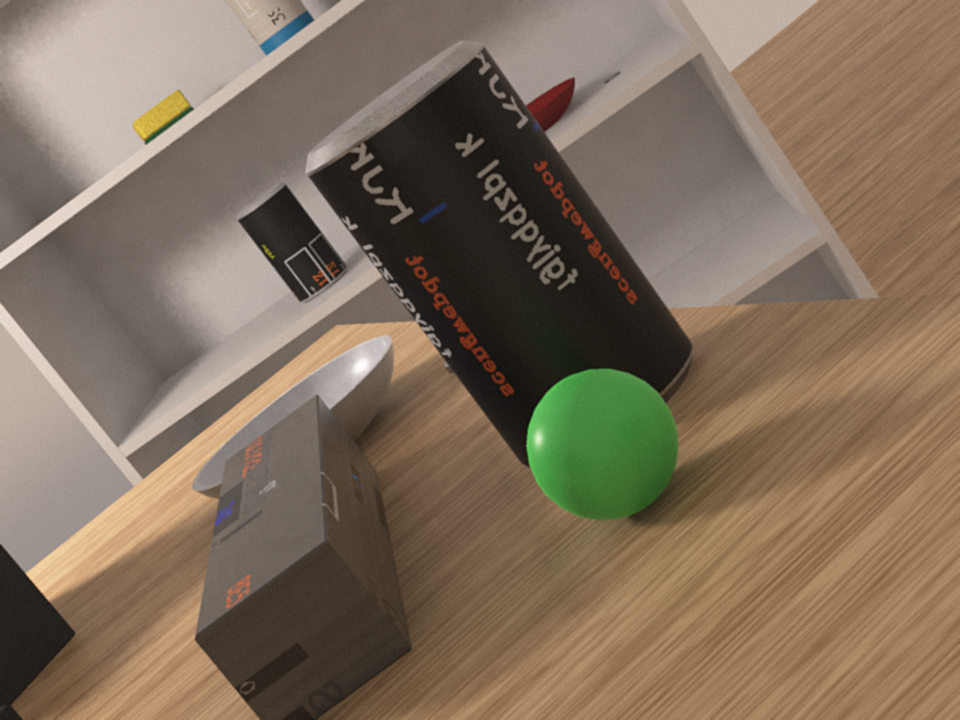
1. What's the distance from my viewpoint to the can at <493, 241>?
approx. 18.4 inches
2. Please compare the ball at <602, 444> and pixel <499, 381> and say which is nearer to the camera.
the ball at <602, 444>
3. In this picture, how far from the camera is the box at <301, 571>?
approx. 17.3 inches
4. Camera distance of pixel <655, 351>?
approx. 19.1 inches
5. Depth of pixel <103, 435> from the viewer?
approx. 68.6 inches
6. As seen in the photo, which lies farther from the camera: pixel <386, 434> or pixel <535, 497>?
pixel <386, 434>
